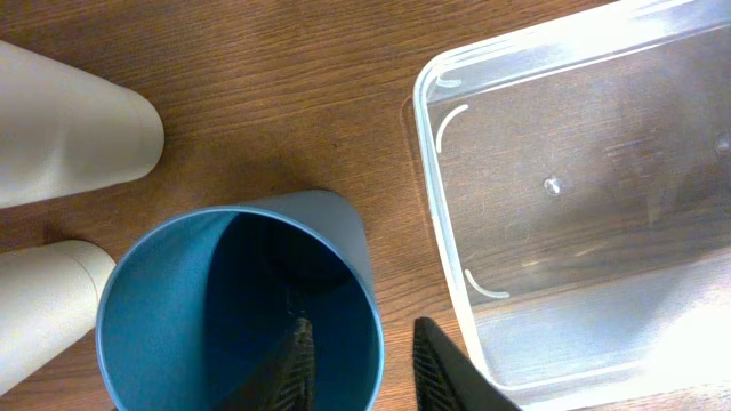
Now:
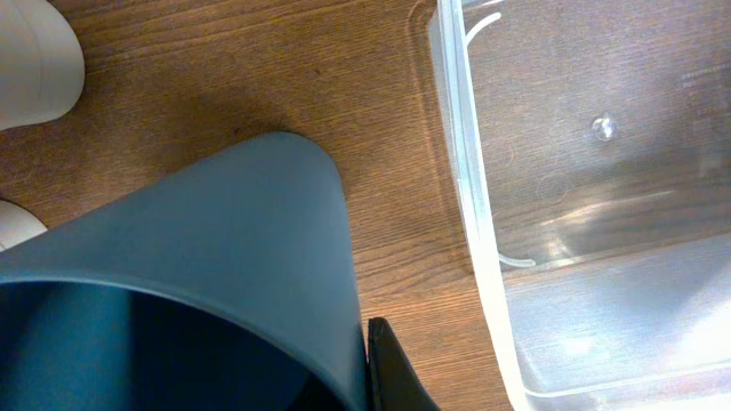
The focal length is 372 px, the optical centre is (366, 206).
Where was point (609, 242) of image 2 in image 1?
[568, 277]
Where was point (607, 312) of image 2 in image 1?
[573, 338]
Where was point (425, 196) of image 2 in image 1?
[417, 240]
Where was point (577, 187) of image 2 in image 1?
[537, 232]
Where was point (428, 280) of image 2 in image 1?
[422, 309]
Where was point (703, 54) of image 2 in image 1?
[618, 133]
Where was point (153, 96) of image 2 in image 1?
[211, 162]
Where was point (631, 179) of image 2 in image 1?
[579, 225]
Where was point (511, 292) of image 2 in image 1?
[490, 320]
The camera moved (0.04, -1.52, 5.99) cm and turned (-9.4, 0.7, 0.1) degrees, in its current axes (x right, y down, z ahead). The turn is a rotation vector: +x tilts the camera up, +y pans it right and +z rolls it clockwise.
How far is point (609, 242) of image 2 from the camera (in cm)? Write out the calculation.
Match in image 1: (568, 277)
Lens distortion: small
Corrected for the turn = (568, 277) rotated by (9.4, -0.7, -0.1) degrees = (559, 215)
Disparity in x = 559 − 609 = -50 px
Pixels from centre = 559 − 366 = 193 px
Depth = (focal length × move right − pixels from centre × move ahead) ÷ disparity = (372 × 0.04 − 193 × 5.99) ÷ (-50) = (14.88 − 1156.07) ÷ (-50) = -1141.19 ÷ (-50) = 22.8 cm
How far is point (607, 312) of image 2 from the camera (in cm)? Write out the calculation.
Match in image 1: (573, 338)
Lens distortion: small
Corrected for the turn = (573, 338) rotated by (9.4, -0.7, -0.1) degrees = (559, 272)
Disparity in x = 559 − 607 = -48 px
Pixels from centre = 559 − 366 = 193 px
Depth = (focal length × move right − pixels from centre × move ahead) ÷ disparity = (372 × 0.04 − 193 × 5.99) ÷ (-48) = (14.88 − 1156.07) ÷ (-48) = -1141.19 ÷ (-48) = 23.8 cm
